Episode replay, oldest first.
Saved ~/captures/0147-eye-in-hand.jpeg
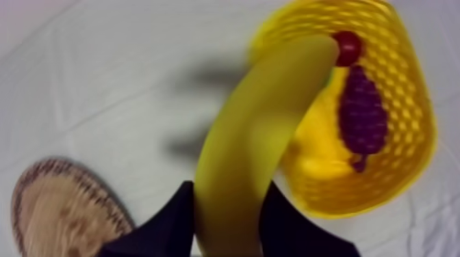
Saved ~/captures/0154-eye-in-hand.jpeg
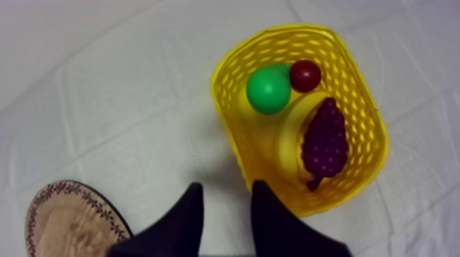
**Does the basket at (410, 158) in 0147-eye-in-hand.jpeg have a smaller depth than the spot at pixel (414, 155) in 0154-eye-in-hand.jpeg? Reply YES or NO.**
YES

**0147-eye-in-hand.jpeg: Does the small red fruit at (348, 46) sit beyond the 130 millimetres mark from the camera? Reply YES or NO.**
YES

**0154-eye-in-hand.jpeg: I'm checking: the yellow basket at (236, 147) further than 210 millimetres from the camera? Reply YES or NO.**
YES

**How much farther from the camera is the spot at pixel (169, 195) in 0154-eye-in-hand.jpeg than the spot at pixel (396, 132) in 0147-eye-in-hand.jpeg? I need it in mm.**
102

